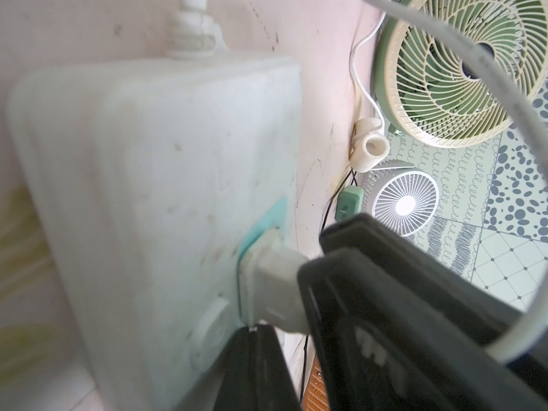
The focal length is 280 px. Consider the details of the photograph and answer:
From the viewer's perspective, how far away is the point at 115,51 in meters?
0.061

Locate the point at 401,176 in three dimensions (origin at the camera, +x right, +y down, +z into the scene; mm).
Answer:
(221, -50, 510)

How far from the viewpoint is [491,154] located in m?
0.681

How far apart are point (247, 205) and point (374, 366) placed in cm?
5.1

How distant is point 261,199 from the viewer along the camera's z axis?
0.089 meters

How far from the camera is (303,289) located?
0.256 ft

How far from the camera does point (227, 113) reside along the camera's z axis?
0.204 ft

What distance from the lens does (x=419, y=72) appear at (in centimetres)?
41.3

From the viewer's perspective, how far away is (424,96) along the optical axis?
425 mm

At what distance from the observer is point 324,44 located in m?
0.202

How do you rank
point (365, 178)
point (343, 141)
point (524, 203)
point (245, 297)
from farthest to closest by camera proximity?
point (524, 203)
point (365, 178)
point (343, 141)
point (245, 297)

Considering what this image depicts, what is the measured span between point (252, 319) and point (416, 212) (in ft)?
1.755

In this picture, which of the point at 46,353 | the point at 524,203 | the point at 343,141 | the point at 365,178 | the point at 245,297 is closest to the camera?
the point at 46,353

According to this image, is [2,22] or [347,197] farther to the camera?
[347,197]

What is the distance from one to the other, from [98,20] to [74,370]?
8.3 cm

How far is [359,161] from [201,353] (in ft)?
1.163

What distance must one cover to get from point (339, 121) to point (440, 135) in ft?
0.767

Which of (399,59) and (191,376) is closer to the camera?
(191,376)

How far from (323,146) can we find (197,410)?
22.0 centimetres

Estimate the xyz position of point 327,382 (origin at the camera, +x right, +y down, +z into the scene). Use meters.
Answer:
(0.015, 0.047, 0.087)

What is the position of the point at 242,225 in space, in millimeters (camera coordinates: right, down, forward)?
(-9, 5, 83)

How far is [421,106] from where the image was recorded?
43.2cm

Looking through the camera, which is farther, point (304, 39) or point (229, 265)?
point (304, 39)
